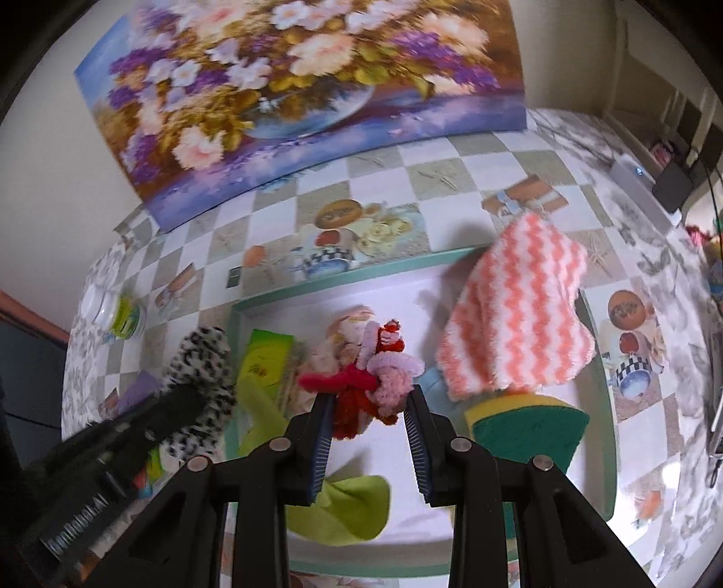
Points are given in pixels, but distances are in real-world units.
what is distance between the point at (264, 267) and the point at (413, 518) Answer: 27.1 centimetres
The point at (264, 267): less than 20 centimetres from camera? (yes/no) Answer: no
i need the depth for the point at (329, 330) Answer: 21.2 centimetres
